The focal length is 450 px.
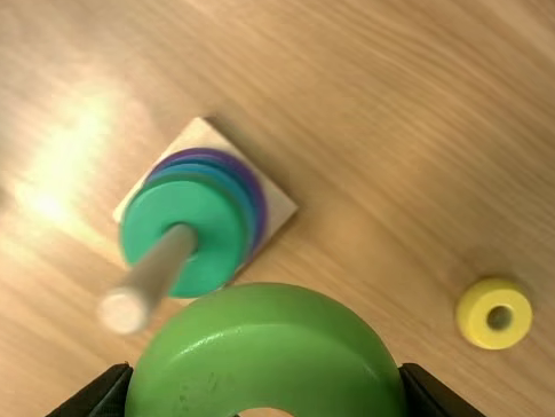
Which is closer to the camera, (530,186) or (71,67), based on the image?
(71,67)

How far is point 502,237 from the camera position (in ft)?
1.017

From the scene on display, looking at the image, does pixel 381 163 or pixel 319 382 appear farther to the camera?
pixel 381 163

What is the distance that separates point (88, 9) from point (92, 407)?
10.63 inches

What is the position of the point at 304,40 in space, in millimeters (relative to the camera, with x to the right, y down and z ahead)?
(17, -105, 284)

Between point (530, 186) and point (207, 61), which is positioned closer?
point (207, 61)

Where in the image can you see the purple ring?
[262,197]

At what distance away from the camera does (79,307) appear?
0.302 metres

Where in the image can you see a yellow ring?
(494, 314)

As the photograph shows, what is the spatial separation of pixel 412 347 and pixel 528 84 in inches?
7.65

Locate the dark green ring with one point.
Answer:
[174, 212]

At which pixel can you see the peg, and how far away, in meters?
(157, 274), 0.151 meters

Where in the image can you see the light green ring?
[266,340]

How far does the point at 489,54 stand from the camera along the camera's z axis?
0.291 meters

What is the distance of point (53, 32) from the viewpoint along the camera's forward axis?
10.83 inches

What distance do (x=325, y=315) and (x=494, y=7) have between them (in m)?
0.284

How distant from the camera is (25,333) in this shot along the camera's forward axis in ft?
0.992

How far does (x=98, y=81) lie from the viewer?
11.06 inches

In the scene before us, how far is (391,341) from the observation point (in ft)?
1.042

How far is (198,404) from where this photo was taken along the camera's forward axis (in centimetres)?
7.4

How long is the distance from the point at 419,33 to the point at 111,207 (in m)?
0.228

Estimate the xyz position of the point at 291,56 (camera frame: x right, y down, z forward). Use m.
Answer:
(0.008, -0.096, 0.285)
